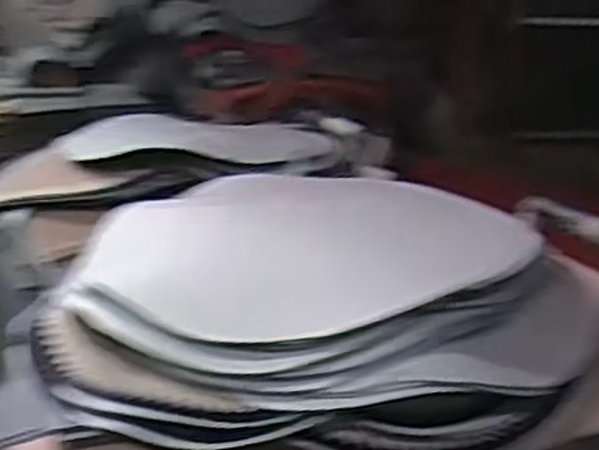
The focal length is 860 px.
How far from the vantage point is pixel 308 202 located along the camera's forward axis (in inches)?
79.66

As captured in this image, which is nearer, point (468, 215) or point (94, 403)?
point (94, 403)

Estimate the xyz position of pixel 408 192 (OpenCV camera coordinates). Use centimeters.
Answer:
(25.6, -7.5, 201.6)

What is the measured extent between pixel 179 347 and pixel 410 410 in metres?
0.44

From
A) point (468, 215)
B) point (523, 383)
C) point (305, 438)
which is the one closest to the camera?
point (305, 438)

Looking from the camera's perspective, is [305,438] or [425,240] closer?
[305,438]

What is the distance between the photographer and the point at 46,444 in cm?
150.4

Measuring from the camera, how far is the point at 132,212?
2081mm

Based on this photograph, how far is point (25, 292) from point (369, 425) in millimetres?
1495

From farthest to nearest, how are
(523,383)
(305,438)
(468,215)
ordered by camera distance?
(468,215) → (523,383) → (305,438)

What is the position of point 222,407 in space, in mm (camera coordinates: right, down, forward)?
(-136, 324, 1521)

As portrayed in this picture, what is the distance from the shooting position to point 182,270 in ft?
5.77

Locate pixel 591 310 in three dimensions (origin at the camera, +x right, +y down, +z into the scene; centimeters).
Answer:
(63.5, 18.6, 186.1)

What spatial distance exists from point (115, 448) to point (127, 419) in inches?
2.13

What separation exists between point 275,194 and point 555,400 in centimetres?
81.5

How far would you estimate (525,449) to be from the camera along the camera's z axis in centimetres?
169.2

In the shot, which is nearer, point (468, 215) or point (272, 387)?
point (272, 387)

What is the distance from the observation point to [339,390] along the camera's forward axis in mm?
1525

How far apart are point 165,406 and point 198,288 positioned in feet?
0.83

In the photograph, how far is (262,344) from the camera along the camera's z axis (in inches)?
60.83

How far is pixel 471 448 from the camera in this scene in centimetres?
164.6

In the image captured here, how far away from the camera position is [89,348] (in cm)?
169.2

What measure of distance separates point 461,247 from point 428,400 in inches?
12.66
